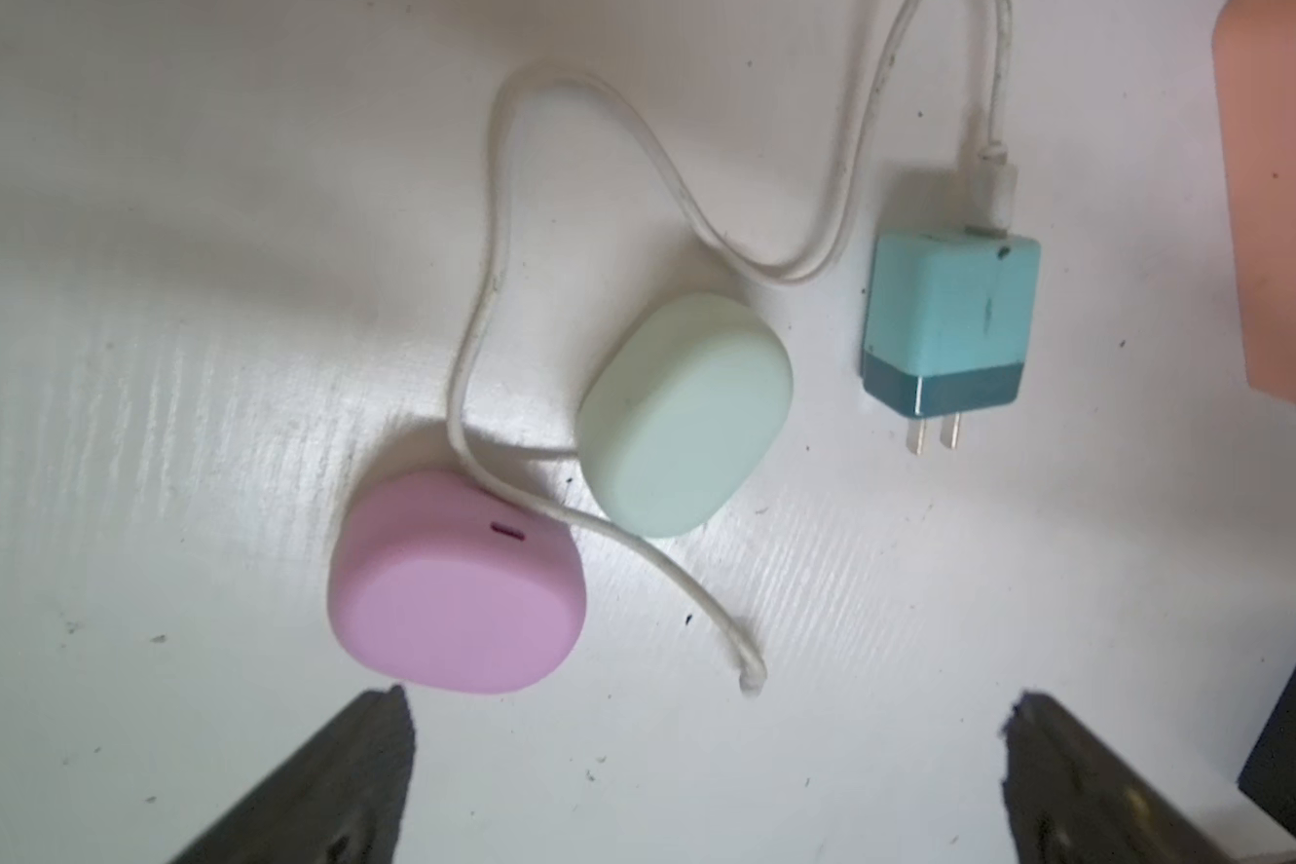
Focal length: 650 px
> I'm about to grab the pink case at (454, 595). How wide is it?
0.057 metres
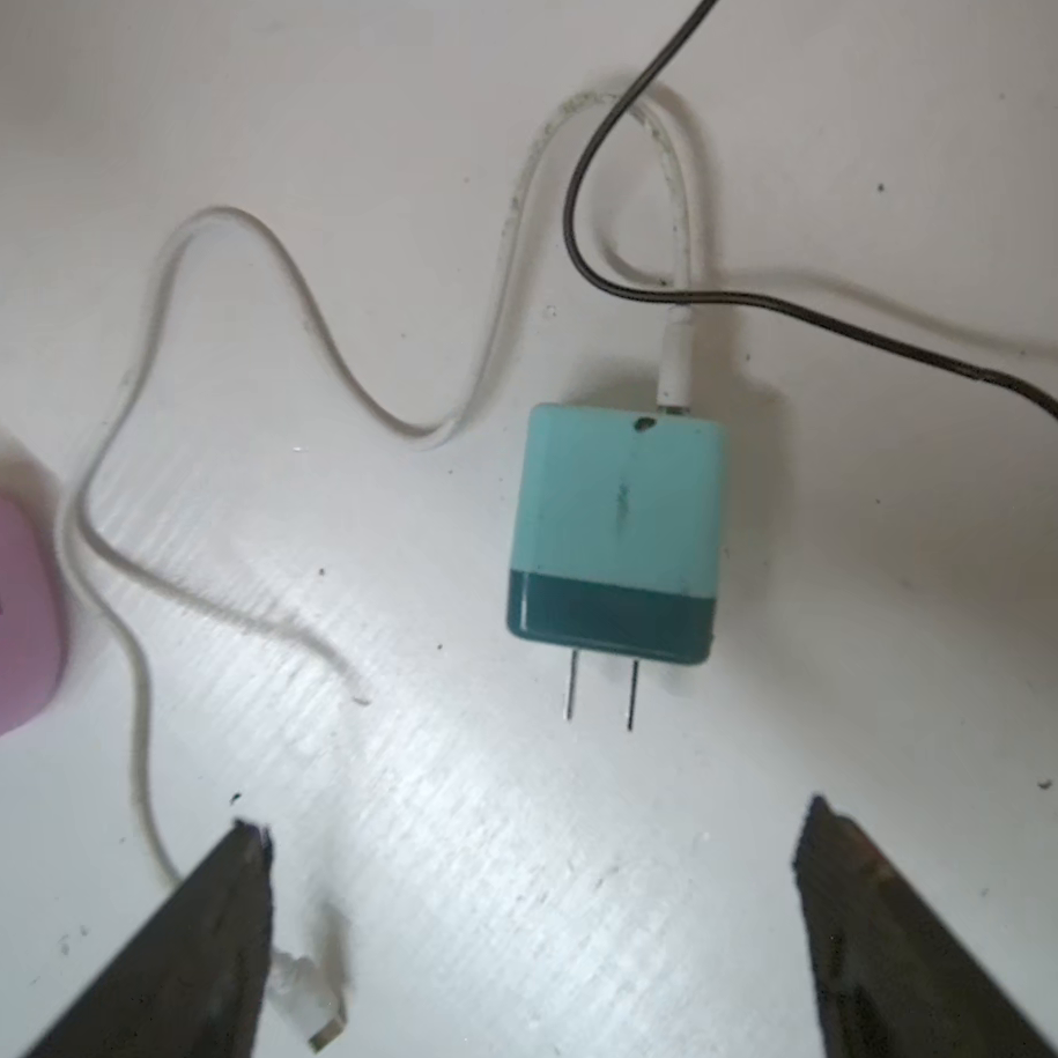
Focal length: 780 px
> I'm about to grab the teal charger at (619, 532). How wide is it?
0.040 metres
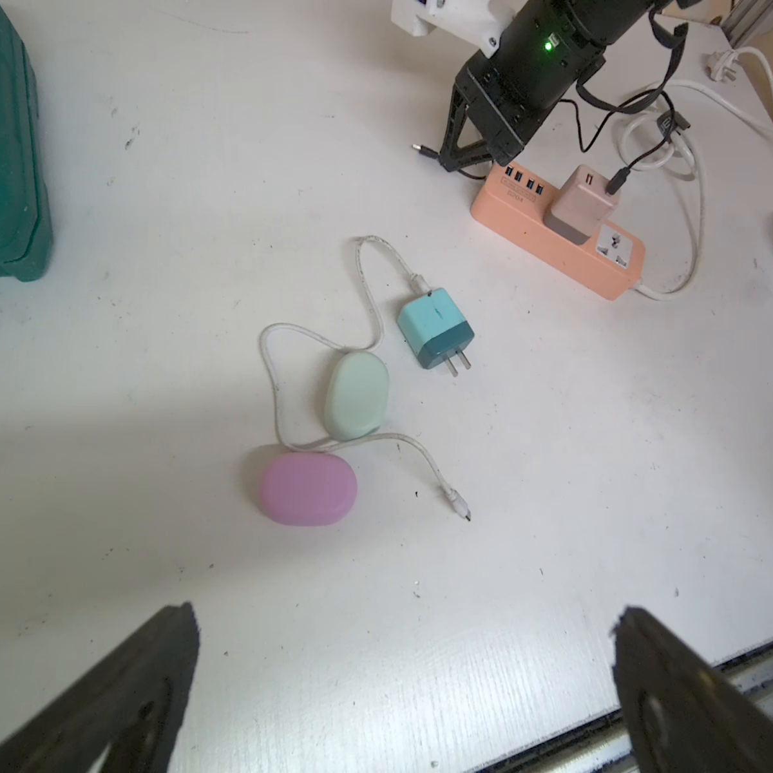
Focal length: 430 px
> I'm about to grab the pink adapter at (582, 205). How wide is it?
0.042 metres
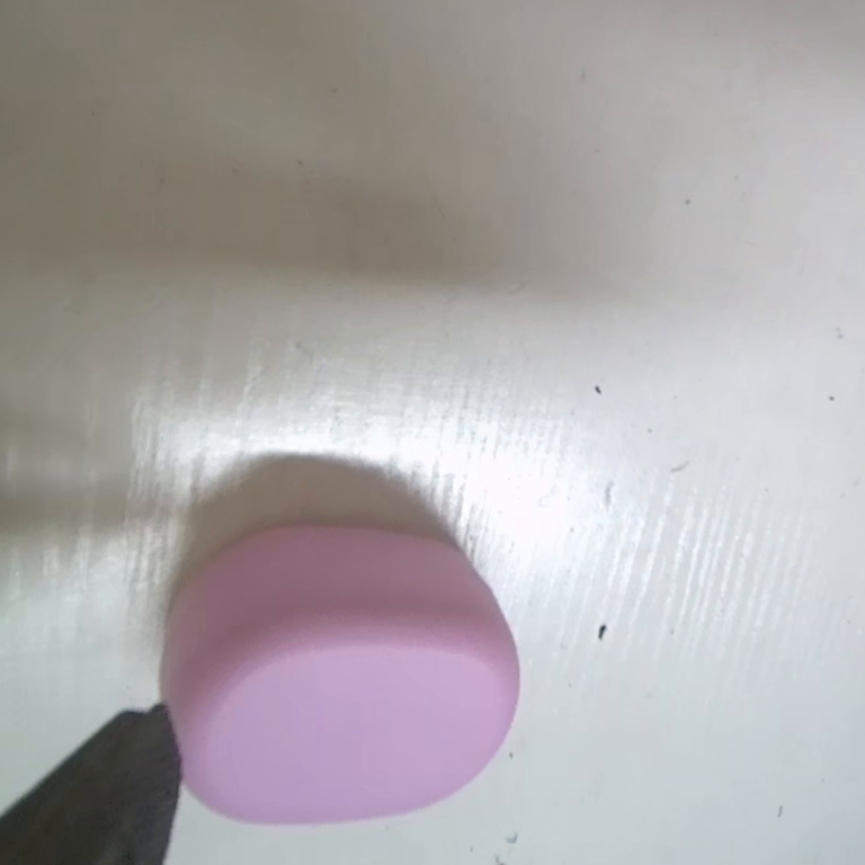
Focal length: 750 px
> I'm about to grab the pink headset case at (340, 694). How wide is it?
0.056 metres
